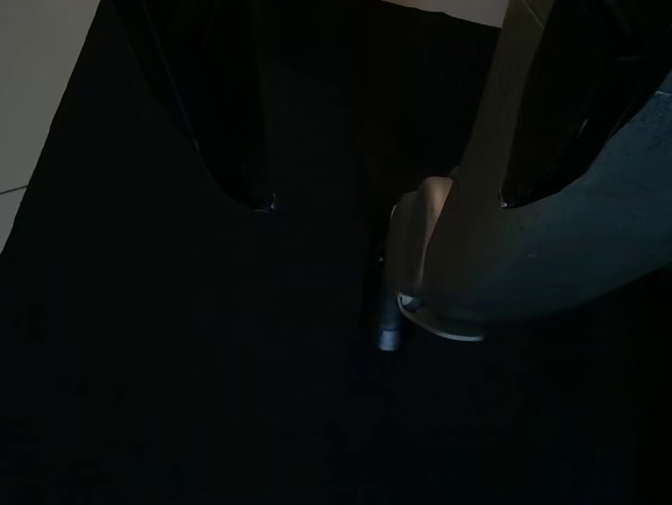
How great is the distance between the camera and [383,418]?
52.4 centimetres

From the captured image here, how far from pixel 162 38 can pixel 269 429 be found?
1.671 ft

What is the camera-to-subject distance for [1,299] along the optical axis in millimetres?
559

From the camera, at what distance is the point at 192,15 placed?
0.068 metres

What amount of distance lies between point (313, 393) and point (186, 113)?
49.1 centimetres

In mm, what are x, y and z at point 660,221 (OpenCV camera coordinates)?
(100, -10, 139)

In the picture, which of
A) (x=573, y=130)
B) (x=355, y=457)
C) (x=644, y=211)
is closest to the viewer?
(x=573, y=130)

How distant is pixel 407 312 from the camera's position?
0.398m

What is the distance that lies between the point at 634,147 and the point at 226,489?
1.704 ft

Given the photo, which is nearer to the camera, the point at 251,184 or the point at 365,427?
the point at 251,184

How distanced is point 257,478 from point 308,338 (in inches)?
6.39

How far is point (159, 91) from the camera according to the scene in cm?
6.9

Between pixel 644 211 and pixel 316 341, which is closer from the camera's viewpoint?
pixel 644 211

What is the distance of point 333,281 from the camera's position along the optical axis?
22.87 inches

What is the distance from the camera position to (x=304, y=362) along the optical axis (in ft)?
1.769

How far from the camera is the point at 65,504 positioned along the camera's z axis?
494 millimetres

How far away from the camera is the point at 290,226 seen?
60.8 cm

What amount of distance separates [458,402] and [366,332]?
134 millimetres

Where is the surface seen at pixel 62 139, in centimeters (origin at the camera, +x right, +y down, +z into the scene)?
(-37.3, -15.5, 63.8)

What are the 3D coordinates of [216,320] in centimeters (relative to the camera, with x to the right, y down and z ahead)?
(-14.2, 8.1, 55.9)

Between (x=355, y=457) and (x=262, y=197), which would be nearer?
(x=262, y=197)

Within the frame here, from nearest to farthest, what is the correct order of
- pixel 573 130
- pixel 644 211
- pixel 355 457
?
pixel 573 130 < pixel 644 211 < pixel 355 457

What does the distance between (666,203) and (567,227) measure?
0.027 m
